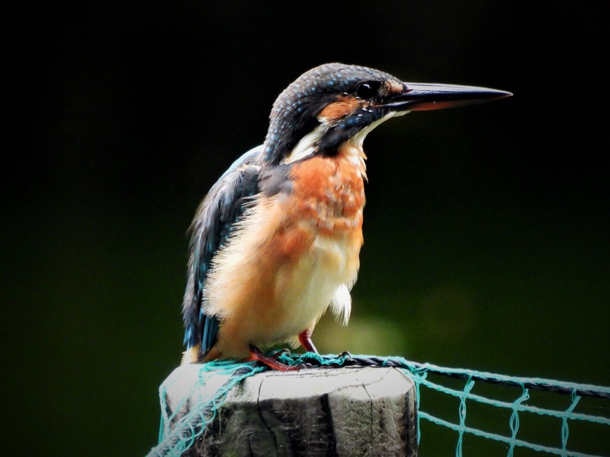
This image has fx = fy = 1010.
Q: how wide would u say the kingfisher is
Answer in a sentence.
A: The estimated width of the kingfisher is 2.1 inches.
